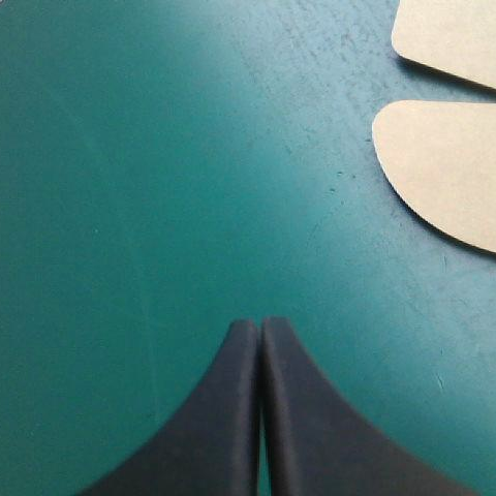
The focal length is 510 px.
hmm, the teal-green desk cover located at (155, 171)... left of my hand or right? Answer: left
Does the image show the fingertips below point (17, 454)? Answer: no
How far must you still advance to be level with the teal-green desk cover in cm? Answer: 31.9
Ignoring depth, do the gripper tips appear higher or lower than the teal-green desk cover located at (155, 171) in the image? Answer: lower
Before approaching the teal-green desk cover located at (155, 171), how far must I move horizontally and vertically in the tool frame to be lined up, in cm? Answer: 8.1 left; 4.0 down
